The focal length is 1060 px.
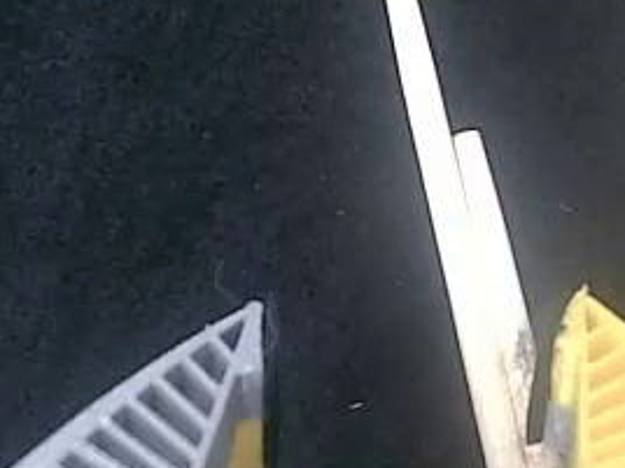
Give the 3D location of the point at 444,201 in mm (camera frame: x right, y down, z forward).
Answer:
(21, -5, 168)

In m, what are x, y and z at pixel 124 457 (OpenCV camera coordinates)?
(-0.018, 0.022, 0.106)

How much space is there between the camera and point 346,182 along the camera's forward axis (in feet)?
0.557

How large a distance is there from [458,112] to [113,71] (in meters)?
0.057

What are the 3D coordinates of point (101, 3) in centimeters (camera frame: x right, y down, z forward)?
(-3.5, -3.8, 17.6)

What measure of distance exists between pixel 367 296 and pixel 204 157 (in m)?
0.034

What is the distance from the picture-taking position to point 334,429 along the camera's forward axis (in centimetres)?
16.2

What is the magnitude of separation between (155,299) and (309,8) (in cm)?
5.4

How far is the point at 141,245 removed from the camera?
0.552 feet

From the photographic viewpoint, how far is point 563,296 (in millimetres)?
165

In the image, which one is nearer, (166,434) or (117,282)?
(166,434)

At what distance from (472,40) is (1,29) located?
0.253 ft

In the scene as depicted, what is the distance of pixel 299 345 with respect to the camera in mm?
165

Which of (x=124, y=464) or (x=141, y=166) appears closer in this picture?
(x=124, y=464)

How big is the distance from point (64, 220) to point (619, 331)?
87mm

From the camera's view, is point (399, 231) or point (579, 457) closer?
point (579, 457)

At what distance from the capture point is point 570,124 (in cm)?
17.1

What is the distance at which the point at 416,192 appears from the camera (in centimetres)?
16.9

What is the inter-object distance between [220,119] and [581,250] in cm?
6.2

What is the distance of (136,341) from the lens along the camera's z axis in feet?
0.543

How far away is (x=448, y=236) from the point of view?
167 mm
